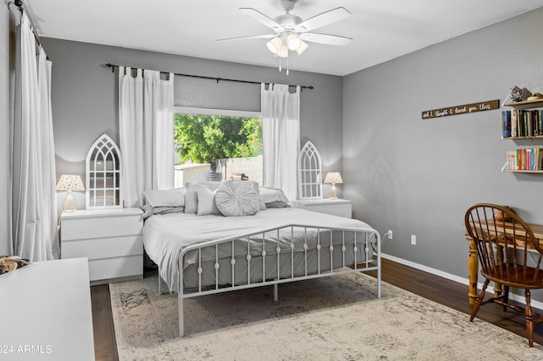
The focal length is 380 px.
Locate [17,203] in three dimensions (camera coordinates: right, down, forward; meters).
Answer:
(-1.89, 0.17, 2.85)

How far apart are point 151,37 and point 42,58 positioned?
1.08 meters

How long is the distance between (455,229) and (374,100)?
1.99 m

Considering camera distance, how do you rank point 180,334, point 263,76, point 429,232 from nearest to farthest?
point 180,334, point 429,232, point 263,76

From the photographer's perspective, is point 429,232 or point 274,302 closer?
point 274,302

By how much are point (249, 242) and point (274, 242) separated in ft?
0.74

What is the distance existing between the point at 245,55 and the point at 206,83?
60 cm

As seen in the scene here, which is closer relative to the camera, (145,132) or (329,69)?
(145,132)

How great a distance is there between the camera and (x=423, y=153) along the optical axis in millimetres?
4430

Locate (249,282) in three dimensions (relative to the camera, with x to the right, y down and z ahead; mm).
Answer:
(-172, 784, 2964)

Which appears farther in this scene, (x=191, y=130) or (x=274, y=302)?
(x=191, y=130)

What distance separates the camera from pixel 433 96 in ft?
14.1

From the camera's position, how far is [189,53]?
4.60 m

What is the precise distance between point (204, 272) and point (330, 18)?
2.11 m

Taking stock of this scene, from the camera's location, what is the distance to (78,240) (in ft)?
12.3

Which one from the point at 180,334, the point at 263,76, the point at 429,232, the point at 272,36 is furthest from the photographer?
the point at 263,76

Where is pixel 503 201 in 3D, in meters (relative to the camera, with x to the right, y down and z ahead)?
(2.15, 0.20, 3.59)

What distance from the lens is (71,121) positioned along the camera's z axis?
4.16 meters

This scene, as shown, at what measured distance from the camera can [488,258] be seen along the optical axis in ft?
9.26

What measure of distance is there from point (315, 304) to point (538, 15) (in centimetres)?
312

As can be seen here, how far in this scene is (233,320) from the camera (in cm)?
296

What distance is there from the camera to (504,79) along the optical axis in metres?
3.58

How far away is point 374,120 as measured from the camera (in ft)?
16.9
